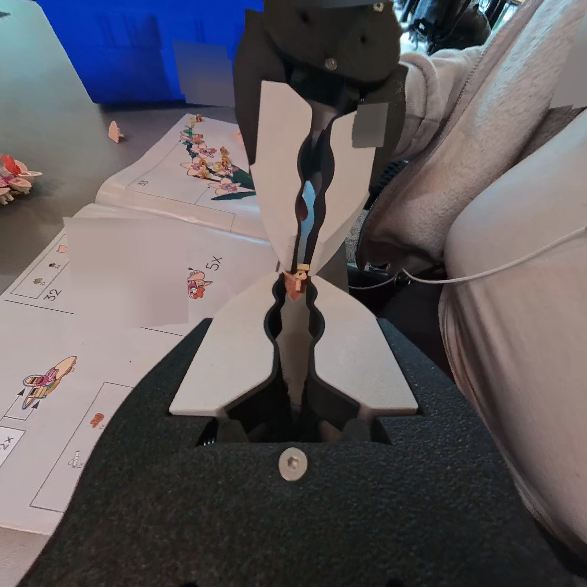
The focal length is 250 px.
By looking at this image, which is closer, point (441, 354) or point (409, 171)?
point (441, 354)

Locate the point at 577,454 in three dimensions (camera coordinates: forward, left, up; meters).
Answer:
(0.119, -0.137, -0.078)

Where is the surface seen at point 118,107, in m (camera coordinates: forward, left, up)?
(0.308, 0.219, 0.233)

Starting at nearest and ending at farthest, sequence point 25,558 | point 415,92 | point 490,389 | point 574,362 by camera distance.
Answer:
point 25,558 < point 574,362 < point 490,389 < point 415,92

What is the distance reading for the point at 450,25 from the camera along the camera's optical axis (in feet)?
6.941

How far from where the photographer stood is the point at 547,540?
0.162 metres

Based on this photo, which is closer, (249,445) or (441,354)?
(249,445)

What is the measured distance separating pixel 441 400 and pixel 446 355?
0.627ft

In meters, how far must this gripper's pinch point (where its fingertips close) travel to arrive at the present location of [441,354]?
0.174

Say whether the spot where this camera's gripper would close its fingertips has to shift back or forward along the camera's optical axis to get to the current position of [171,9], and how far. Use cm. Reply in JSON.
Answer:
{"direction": "forward", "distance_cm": 10.5}

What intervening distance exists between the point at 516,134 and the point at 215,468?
304 mm

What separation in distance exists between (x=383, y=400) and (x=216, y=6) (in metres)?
0.394

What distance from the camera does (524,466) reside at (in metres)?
0.151

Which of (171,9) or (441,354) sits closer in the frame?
(441,354)

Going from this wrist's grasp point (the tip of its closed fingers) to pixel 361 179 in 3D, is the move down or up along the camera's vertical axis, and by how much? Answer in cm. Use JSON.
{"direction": "up", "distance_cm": 5.1}

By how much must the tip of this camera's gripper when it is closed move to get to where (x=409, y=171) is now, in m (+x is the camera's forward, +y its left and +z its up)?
(0.122, -0.125, 0.123)

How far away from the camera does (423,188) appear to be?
0.251m

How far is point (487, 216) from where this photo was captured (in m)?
0.191

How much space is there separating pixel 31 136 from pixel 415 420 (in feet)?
1.331

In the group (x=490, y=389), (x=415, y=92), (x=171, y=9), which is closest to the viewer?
(x=490, y=389)

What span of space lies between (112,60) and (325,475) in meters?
0.414

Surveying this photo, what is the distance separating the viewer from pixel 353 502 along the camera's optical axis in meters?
0.044

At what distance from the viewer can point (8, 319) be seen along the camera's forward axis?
0.502 feet

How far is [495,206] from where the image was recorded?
18.8 centimetres

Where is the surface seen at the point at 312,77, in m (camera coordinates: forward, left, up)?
(0.127, -0.010, 0.111)

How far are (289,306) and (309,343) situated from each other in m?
0.032

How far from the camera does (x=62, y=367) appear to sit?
0.143 meters
